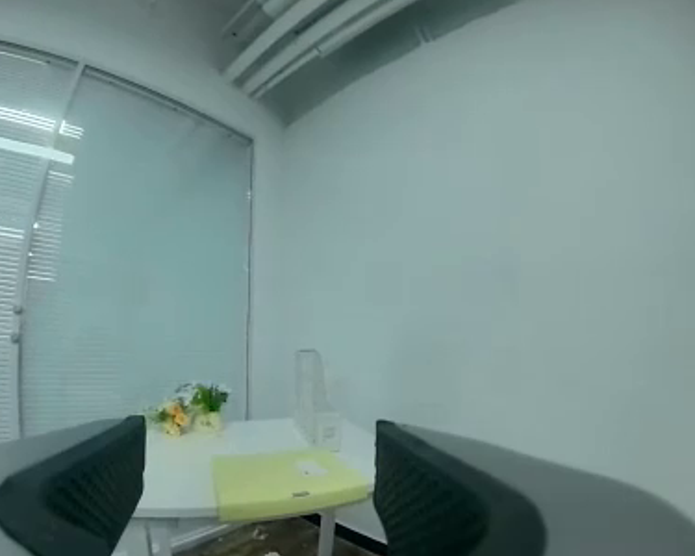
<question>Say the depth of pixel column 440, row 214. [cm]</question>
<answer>About 135.4 centimeters from the camera.</answer>
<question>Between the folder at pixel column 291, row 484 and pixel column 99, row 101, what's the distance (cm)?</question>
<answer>I'd say 177.2 centimeters.</answer>
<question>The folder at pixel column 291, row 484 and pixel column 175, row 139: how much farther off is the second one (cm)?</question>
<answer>Roughly 73.3 centimeters farther from the camera.</answer>
